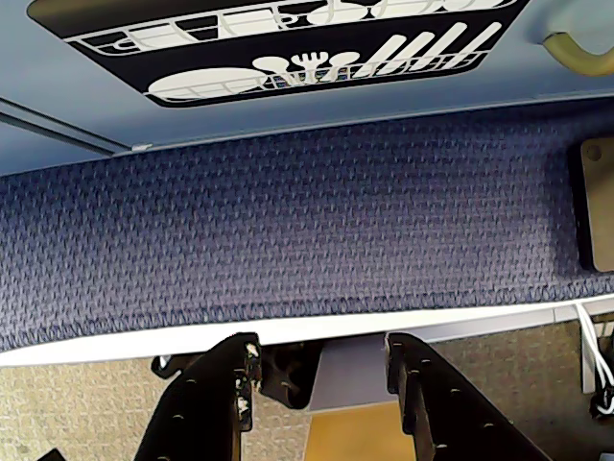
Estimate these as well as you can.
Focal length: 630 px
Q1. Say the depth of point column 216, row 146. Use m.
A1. About 0.220 m.

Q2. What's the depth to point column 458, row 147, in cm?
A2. Its depth is about 21.9 cm.

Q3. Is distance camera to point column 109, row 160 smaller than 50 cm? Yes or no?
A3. Yes

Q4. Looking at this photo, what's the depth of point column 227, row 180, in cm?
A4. 22.0 cm, roughly.

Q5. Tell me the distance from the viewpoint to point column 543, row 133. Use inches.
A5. Its depth is about 8.6 in.

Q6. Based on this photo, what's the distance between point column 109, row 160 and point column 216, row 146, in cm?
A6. Somewhere around 3.9 cm.

